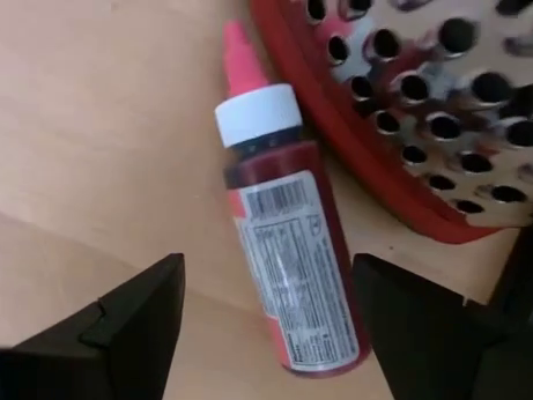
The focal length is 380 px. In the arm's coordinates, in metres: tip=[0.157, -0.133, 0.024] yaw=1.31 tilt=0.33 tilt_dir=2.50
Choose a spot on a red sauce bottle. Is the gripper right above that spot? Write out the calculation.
Red sauce bottle: at (289, 272)
Going straight down, the gripper lands at: (267, 262)
Offset right in the picture ≈ 0.007 m
Offset up in the picture ≈ -0.002 m
Picture right, in the arm's axes = (cos(yaw), sin(yaw)) = (cos(1.31), sin(1.31)) = (0.258, 0.966)
Picture up, in the arm's axes = (-sin(yaw), cos(yaw)) = (-0.966, 0.258)
Move = offset right * picture right + offset up * picture up = 0.007 * (0.258, 0.966) + (-0.002) * (-0.966, 0.258) = (0.004, 0.006) m
New position = tip + move = (0.157, -0.133) + (0.004, 0.006) = (0.161, -0.127) m
Length of the move = sqrt(0.004^2 + 0.006^2) = 0.007 m
Lined up (within 0.02 m)? 0.007 < 0.02, so yes
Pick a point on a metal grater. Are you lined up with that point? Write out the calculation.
Metal grater: at (449, 104)
Going straight down, the gripper lands at: (267, 262)
Offset right in the picture ≈ 0.040 m
Offset up in the picture ≈ 0.045 m
Picture right, in the arm's axes = (cos(yaw), sin(yaw)) = (cos(1.31), sin(1.31)) = (0.258, 0.966)
Picture up, in the arm's axes = (-sin(yaw), cos(yaw)) = (-0.966, 0.258)
Move = offset right * picture right + offset up * picture up = 0.040 * (0.258, 0.966) + 0.045 * (-0.966, 0.258) = (-0.033, 0.050) m
New position = tip + move = (0.157, -0.133) + (-0.033, 0.050) = (0.124, -0.083) m
Length of the move = sqrt((-0.033)^2 + 0.050^2) = 0.060 m
Lined up (within 0.02 m)? 0.060 >= 0.02, so no
